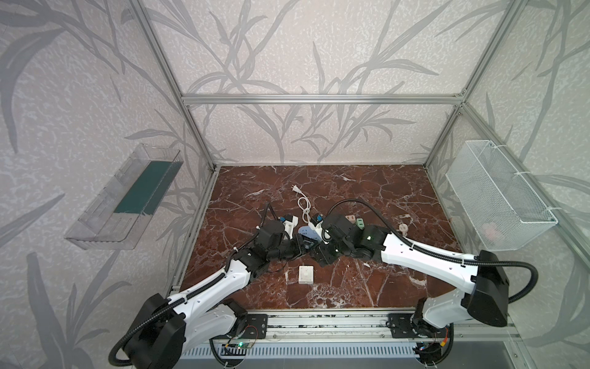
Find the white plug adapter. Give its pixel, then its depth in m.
(306, 272), 0.839 m
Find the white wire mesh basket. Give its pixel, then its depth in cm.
(513, 220), 61.5 cm
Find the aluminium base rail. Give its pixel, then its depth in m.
(282, 327), 0.766 m
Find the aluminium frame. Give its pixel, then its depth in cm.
(186, 100), 95.5 cm
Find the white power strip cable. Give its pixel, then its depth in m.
(304, 203), 1.078 m
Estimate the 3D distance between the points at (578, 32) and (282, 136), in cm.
101.4
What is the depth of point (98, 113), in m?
0.61
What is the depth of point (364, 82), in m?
0.94
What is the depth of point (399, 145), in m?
1.20
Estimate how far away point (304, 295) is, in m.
0.82
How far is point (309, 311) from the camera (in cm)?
79.9
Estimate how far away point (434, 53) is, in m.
0.86
